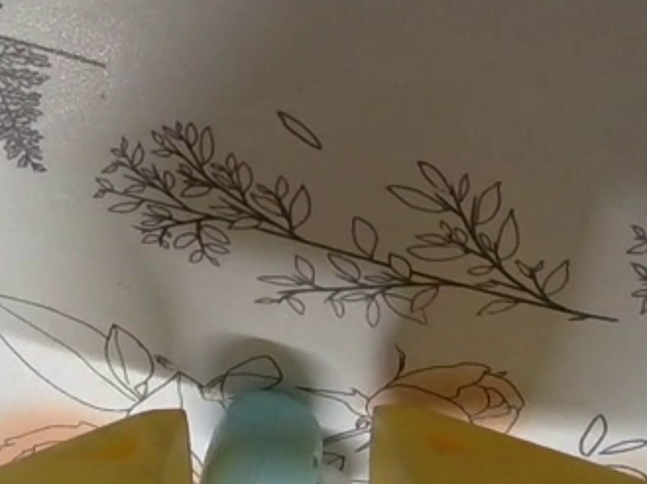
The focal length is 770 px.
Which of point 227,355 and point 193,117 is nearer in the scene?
point 193,117

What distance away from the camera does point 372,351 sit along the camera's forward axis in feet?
0.318

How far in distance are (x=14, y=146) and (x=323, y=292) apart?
0.127 ft

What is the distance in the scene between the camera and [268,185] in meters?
0.083

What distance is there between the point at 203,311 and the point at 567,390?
1.78 inches

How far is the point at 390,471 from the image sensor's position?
0.086 meters

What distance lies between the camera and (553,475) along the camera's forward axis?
77 millimetres

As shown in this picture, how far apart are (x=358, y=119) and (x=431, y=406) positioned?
0.042m

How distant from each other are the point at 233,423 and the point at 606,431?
0.154 ft

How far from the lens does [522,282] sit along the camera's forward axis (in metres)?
0.089

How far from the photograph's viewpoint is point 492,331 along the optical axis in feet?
0.306

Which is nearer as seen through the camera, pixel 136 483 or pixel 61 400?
pixel 136 483

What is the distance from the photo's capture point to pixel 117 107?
7.8 cm

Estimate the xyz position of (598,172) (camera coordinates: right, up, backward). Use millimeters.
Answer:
(28, 7, -79)

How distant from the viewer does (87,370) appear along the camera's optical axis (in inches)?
4.07

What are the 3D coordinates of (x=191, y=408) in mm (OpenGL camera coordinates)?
(-18, -22, -106)

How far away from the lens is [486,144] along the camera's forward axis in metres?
0.078

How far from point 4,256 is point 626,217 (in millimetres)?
71

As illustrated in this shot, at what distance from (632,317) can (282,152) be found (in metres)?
0.044

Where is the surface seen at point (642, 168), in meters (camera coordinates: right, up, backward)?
(0.032, 0.008, -0.078)
